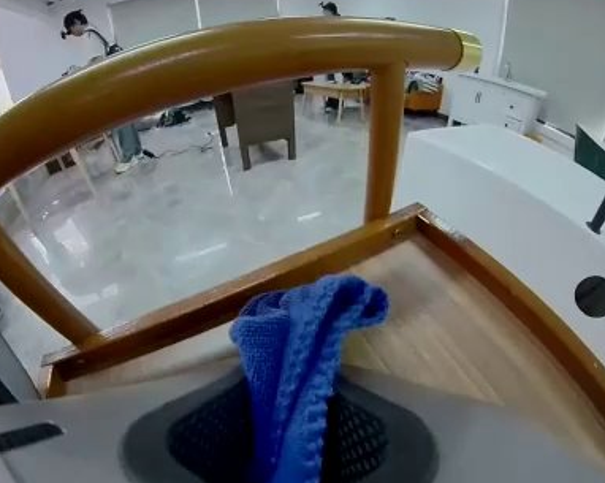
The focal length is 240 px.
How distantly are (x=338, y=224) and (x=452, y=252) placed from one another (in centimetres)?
112.0

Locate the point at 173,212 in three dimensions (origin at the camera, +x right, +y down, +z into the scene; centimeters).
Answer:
(-81.7, -18.3, 140.2)

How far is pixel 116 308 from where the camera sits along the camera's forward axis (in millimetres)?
867

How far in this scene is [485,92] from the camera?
2136mm

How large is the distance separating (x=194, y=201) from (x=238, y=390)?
1605mm

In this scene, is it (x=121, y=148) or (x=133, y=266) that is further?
(x=121, y=148)

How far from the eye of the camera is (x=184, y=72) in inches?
3.00

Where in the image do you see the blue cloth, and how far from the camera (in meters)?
(293, 412), 0.067 meters

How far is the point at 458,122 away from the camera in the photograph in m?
2.672

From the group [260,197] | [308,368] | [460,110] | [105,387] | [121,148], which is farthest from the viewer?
[460,110]

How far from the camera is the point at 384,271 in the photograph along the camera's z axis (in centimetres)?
15.7

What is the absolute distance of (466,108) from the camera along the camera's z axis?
7.972ft

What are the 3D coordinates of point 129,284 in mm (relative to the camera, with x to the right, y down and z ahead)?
(-816, 203, 970)

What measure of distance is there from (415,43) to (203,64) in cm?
11.6

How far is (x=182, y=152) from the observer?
2240 millimetres

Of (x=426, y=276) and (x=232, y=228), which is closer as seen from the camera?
(x=426, y=276)

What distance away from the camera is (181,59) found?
0.241 feet

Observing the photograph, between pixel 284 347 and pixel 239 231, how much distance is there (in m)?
1.205
